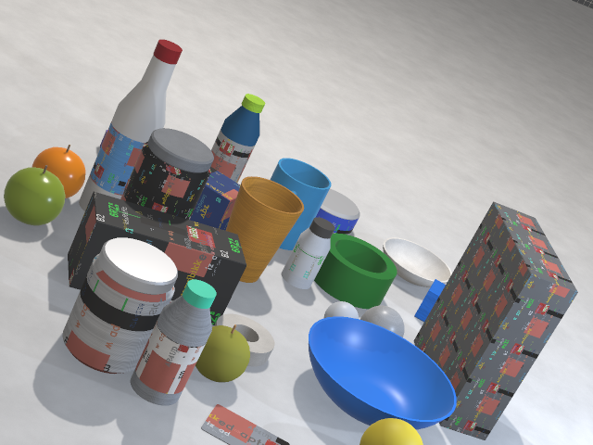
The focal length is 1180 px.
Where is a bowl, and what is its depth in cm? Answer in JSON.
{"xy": [378, 374], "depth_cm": 138.3}
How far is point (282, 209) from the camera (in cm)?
147.8
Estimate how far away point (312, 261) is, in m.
1.494
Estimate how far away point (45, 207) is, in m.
1.324
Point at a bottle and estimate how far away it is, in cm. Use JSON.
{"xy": [174, 345], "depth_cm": 113.0}
